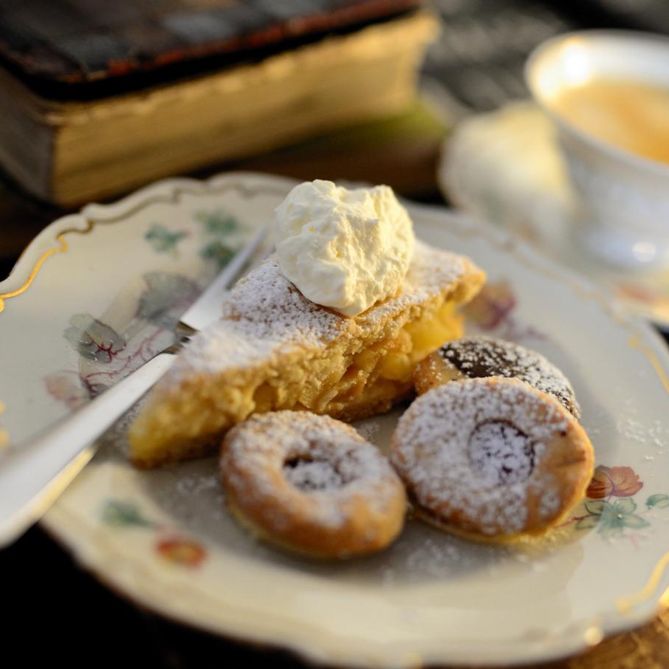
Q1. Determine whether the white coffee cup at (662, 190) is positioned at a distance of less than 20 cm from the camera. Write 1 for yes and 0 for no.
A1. 0

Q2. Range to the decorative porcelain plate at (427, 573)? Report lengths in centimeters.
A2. 29 cm

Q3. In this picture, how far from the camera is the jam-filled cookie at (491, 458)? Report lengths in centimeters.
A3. 31 cm

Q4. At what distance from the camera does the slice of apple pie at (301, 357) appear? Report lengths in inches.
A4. 13 in

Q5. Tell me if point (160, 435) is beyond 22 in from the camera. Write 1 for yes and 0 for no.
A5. 0

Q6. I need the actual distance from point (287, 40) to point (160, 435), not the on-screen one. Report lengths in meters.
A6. 0.17 m

